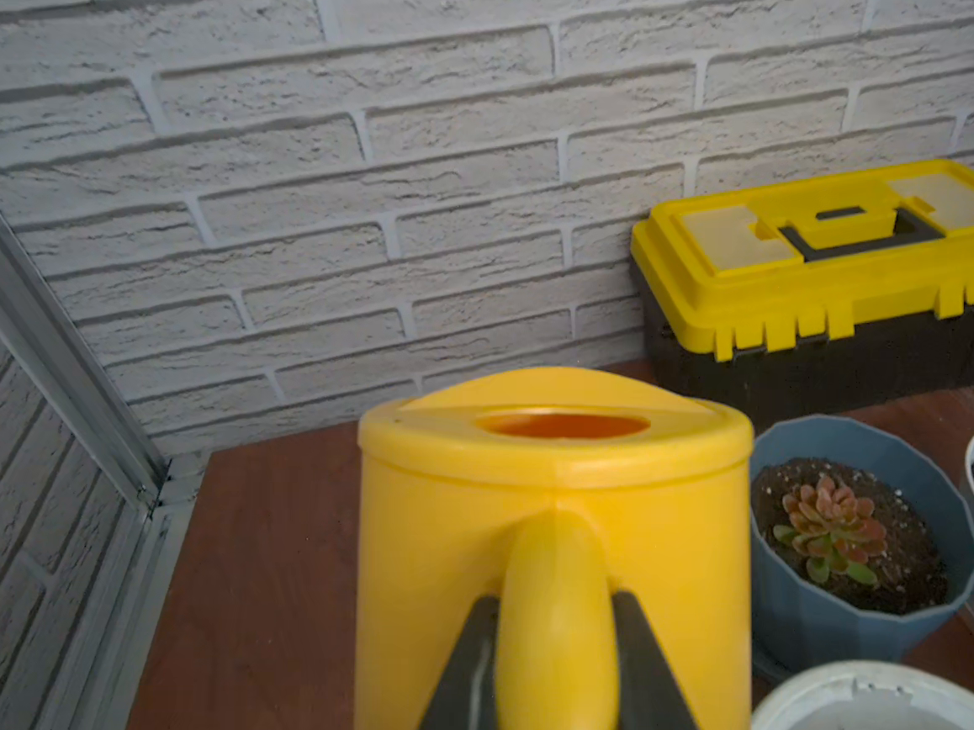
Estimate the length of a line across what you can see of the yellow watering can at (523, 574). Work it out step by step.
Physical span ≈ 6.7 cm
Opposite edges: (359, 573), (747, 576)
Span in pixels = √((747 - 359)² + (576 - 573)²) = 388 px
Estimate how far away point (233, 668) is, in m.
0.432
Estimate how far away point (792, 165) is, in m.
0.617
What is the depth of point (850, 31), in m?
0.548
